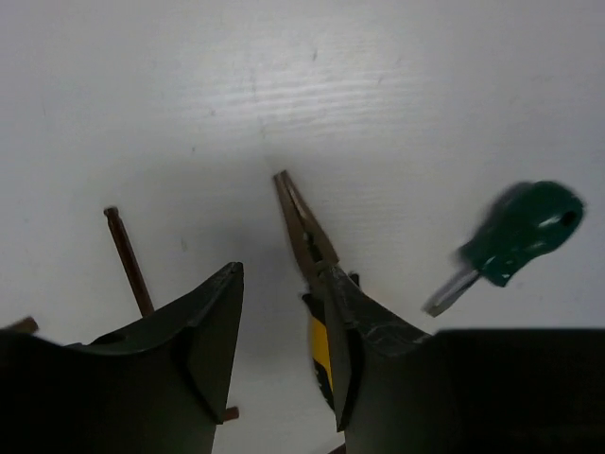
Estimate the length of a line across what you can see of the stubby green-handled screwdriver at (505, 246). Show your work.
Physical size ≈ 9.4 cm
Edges: (436, 316), (565, 187)
Size in pixels = √((565 − 436)² + (316 − 187)²) = 182 px
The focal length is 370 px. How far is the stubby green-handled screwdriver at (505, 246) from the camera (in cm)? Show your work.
Depth = focal length × physical size / size in pixels = 370 × 9.4 / 182 = 19.1 cm
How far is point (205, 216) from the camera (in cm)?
19.5
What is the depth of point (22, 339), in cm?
3.5
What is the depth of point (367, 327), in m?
0.083
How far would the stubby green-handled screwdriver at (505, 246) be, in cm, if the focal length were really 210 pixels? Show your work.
Depth = focal length × physical size / size in pixels = 210 × 9.4 / 182 = 10.8 cm
